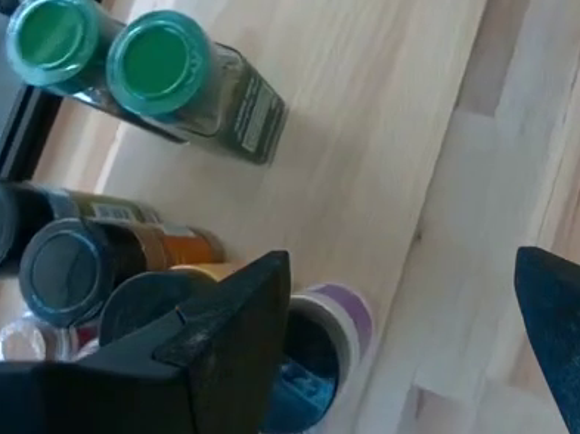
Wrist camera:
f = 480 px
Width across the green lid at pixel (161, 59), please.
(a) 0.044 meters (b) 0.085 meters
(a)
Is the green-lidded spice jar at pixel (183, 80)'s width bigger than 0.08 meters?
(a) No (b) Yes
(a)
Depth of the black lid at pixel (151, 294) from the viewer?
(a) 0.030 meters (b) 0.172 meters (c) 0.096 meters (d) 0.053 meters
(b)
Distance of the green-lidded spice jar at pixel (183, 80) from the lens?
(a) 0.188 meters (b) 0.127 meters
(a)
